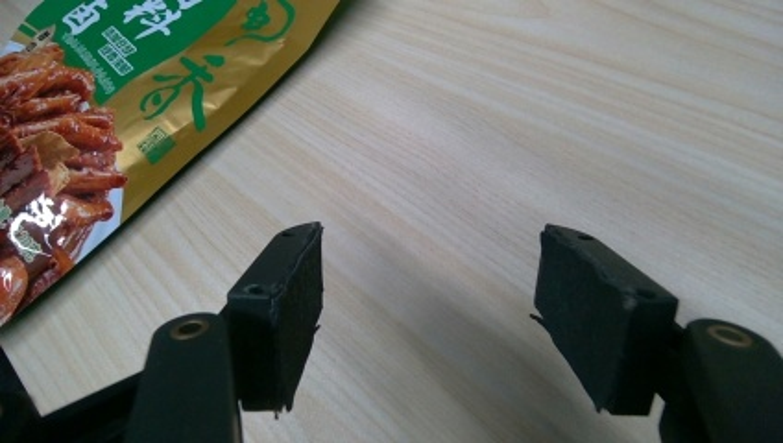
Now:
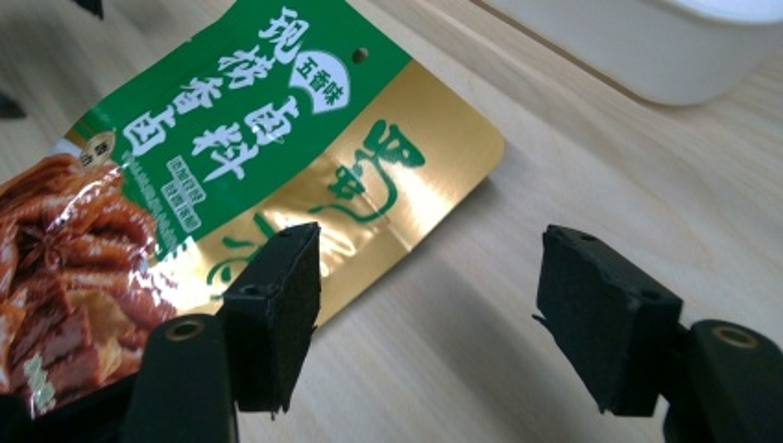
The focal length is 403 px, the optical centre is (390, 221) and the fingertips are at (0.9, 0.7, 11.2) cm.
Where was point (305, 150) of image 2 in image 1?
[221, 6]
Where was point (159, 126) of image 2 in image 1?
[94, 10]
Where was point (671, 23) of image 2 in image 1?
out of view
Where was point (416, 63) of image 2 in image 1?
out of view
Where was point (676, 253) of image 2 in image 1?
[522, 11]
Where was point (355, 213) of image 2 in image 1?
[262, 36]
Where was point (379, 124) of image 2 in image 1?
out of view
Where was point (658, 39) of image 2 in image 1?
out of view
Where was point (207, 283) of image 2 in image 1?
[141, 108]
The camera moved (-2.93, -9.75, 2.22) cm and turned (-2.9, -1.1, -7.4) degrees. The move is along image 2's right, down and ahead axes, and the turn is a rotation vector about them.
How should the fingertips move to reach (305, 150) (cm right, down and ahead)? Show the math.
Same point in image 1: (221, 6)
Lens distortion: small
Corrected for the turn = (221, 6) rotated by (2.9, 1.1, 7.4) degrees = (256, -39)
Disparity in y = -39 − 150 = -189 px
Pixels from centre = -39 − 221 = -260 px
Depth = (focal length × move down − pixels from centre × move ahead) / disparity = (403 × (-9.75) − (-260) × 2.22) / (-189) = (-3929.25 − (-577.2)) / (-189) = -3352.05 / (-189) = 17.7 cm
Right of the camera = (x − centre x) × depth / focal length = (305 − 390) × 17.7 / 403 = -3.7 cm
Down from the camera = (y − centre y) × depth / focal length = (150 − 221) × 17.7 / 403 = -3.1 cm
Offset = (right, down, depth) − fingertips = (-3.7, -3.1, 17.7) − (0.9, 0.7, 11.2) = (-4.6, -3.8, 6.5) cm
Is that point where the fingertips would close? no
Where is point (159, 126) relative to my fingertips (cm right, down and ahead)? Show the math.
Same point in image 1: (94, 10)
Lens distortion: small
Corrected for the turn = (94, 10) rotated by (2.9, 1.1, 7.4) degrees = (128, -51)
Disparity in y = -51 − 126 = -177 px
Pixels from centre = -51 − 221 = -272 px
Depth = (focal length × move down − pixels from centre × move ahead) / disparity = (403 × (-9.75) − (-272) × 2.22) / (-177) = (-3929.25 − (-603.84)) / (-177) = -3325.41 / (-177) = 18.8 cm
Right of the camera = (x − centre x) × depth / focal length = (159 − 390) × 18.8 / 403 = -10.8 cm
Down from the camera = (y − centre y) × depth / focal length = (126 − 221) × 18.8 / 403 = -4.4 cm
Offset = (right, down, depth) − fingertips = (-10.8, -4.4, 18.8) − (0.9, 0.7, 11.2) = (-11.7, -5.1, 7.6) cm
Is that point where the fingertips would close? no
